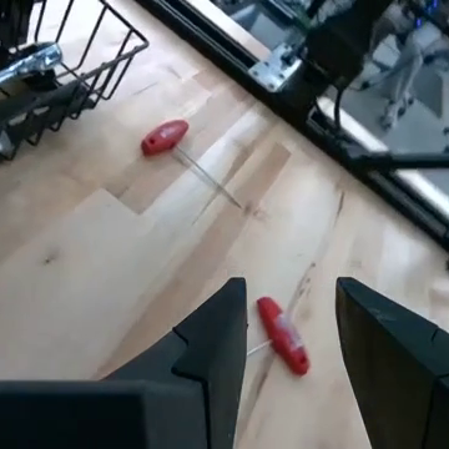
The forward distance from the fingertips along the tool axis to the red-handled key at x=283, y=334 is 8.5 in.
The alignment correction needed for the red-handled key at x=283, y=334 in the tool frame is 0.4 in to the right and 6.4 in down.
